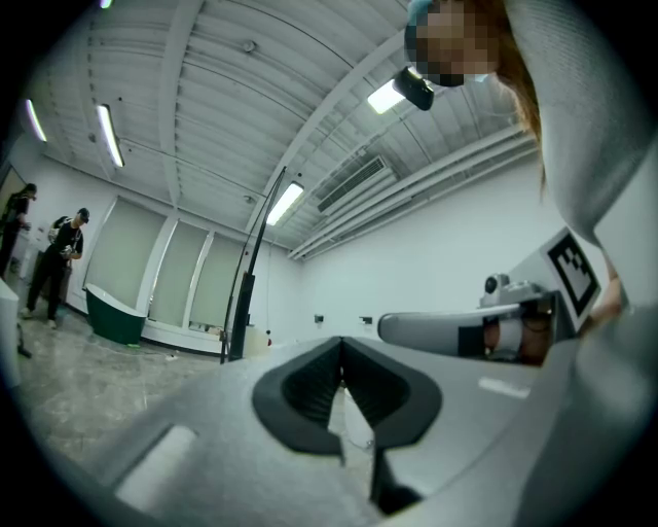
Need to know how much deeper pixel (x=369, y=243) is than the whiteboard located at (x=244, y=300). Approximately 6.3 feet.
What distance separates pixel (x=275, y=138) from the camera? Estimated at 4.5 feet.
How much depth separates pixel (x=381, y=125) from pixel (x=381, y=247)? By about 3.1 feet.
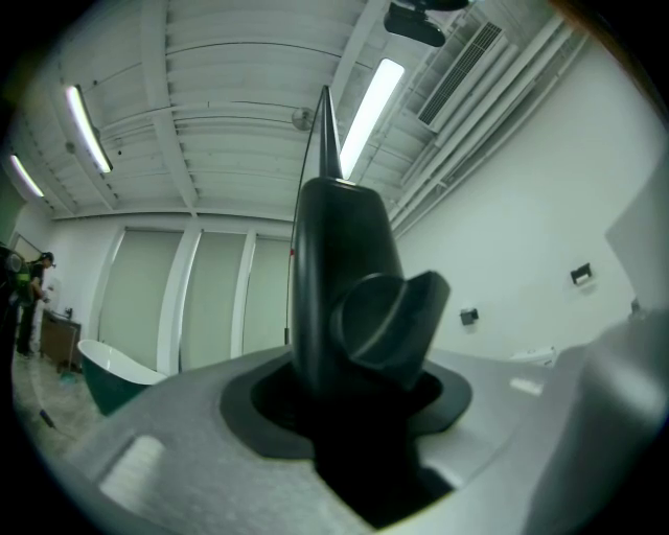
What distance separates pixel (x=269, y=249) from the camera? Estimated at 6.9 feet.
